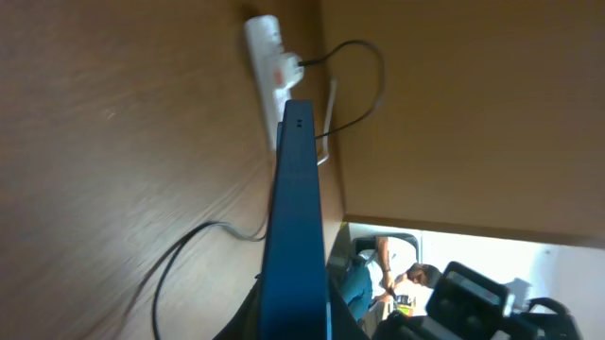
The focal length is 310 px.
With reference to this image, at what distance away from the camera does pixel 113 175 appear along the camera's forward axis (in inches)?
10.05

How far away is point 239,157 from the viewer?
430mm

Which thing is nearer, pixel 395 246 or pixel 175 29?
pixel 175 29

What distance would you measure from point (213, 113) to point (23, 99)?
0.639 ft

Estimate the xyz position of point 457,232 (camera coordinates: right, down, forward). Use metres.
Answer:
(0.465, 0.188, 0.922)

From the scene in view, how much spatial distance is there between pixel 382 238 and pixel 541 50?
84.56 inches

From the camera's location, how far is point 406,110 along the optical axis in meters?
0.80

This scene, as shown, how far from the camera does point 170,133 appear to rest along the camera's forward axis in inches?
12.29

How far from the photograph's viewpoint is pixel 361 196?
3.231 feet

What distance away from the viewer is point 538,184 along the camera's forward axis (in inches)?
30.65

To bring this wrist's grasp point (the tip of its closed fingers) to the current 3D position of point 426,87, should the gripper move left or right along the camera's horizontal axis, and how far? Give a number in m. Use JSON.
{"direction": "right", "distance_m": 0.309}

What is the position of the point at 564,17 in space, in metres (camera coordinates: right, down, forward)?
(0.529, -0.309, 0.614)

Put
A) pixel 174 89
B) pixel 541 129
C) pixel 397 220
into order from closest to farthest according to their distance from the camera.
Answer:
pixel 174 89
pixel 541 129
pixel 397 220

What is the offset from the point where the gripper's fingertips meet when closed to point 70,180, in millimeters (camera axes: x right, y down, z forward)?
(-170, -26, 128)

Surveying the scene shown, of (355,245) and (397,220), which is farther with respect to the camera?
(355,245)

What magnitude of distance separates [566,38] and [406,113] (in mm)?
348

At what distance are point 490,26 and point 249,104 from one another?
0.57m

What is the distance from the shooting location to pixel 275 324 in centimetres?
6.5

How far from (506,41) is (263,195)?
625 millimetres

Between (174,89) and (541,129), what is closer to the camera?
(174,89)

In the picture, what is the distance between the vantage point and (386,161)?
35.29 inches

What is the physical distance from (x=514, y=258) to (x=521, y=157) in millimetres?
2549

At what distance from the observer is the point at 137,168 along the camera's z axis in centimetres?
27.7

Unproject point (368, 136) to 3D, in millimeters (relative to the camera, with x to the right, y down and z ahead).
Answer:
(187, -98, 880)

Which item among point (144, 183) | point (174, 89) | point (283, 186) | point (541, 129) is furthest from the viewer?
point (541, 129)

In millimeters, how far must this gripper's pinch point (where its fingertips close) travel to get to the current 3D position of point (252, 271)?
396

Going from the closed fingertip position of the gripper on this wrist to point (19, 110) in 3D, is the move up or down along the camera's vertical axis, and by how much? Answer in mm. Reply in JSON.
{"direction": "up", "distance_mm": 72}
